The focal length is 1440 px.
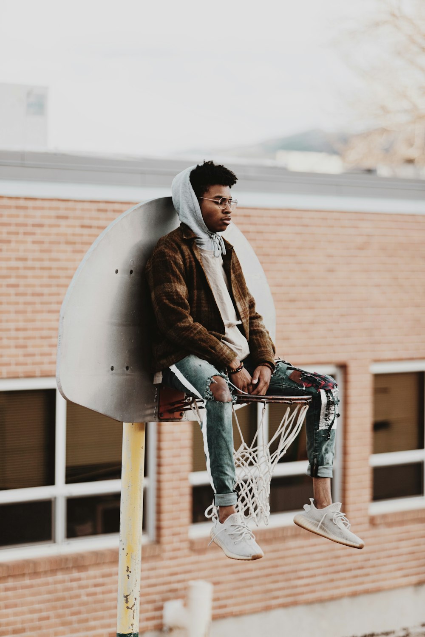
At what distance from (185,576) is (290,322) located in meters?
3.16

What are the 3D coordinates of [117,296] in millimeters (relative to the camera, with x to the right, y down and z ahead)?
(-466, -109, 7084)

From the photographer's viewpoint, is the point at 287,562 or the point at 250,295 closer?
the point at 250,295

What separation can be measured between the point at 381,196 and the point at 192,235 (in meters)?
10.8

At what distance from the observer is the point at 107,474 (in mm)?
15454

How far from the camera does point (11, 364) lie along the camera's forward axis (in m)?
14.1

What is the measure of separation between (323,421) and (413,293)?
11.3m

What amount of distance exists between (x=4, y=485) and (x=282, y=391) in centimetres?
758

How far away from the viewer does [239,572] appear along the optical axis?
16.6 meters

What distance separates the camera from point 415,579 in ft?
62.0

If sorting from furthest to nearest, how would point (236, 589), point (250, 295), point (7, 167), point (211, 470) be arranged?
1. point (236, 589)
2. point (7, 167)
3. point (250, 295)
4. point (211, 470)

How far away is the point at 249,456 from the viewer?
24.9ft

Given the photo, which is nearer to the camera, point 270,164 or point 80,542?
point 80,542

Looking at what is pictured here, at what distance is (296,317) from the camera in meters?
16.9

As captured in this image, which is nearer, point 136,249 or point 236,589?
point 136,249

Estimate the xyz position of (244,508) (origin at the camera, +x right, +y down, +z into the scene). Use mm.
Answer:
(163, 979, 7416)

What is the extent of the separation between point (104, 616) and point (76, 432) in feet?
6.50

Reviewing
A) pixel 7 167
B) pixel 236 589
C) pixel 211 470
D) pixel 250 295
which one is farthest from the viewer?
pixel 236 589

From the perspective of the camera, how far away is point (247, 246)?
8501 millimetres

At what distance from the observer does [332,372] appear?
57.8ft

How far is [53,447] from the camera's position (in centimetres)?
1489

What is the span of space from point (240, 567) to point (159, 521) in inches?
58.0

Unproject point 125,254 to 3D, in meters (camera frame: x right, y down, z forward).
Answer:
(-0.43, -0.32, 7.13)
